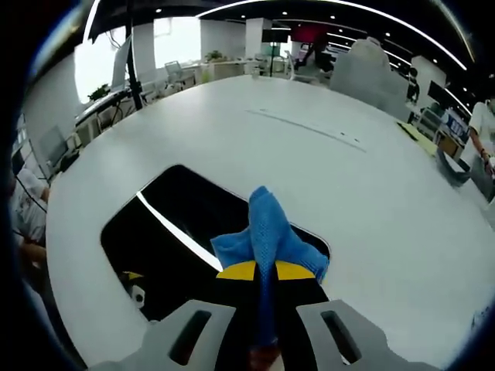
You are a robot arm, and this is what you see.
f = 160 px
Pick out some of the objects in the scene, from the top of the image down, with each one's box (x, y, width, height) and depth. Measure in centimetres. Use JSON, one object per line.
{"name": "green potted plant", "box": [205, 50, 22, 13], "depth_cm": 283.3}
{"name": "office chair", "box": [285, 50, 35, 33], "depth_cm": 193.4}
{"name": "office chair", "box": [165, 61, 19, 29], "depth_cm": 270.5}
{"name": "office chair", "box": [140, 82, 18, 22], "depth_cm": 307.0}
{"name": "black glossy panel", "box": [101, 165, 228, 154], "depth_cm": 13.2}

